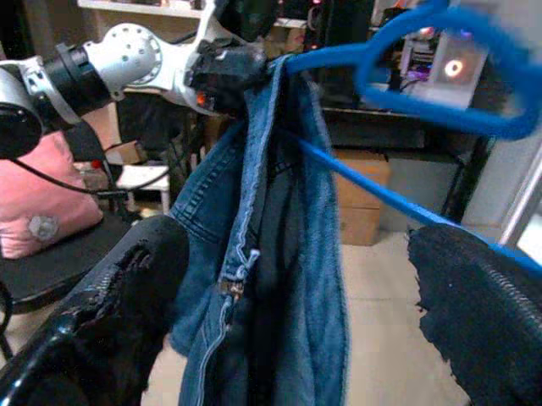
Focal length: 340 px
Can you measure the surface at 20,63 to the surface at 251,86 in cm? Answer in JSON. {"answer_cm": 21.1}
Distance of the surface at 178,264 relative to the surface at 76,242 in cm? Answer in JSON. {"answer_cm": 99.9}
how far away is the surface at 76,242 from the camera in this shot
(in cm) Answer in JSON. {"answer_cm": 94.1}
The surface at 20,63 — depth in cm? Answer in JSON. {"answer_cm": 29.5}
Along the viewing direction, how far away is the surface at 251,86 in cm? Answer in JSON. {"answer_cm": 24.5}
Judge whether the surface at 485,264 lies more than 12 cm away from the camera. Answer in JSON. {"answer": false}
Tell which is farther away: the surface at 33,140 or the surface at 131,369. Answer in JSON. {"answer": "surface at 33,140"}
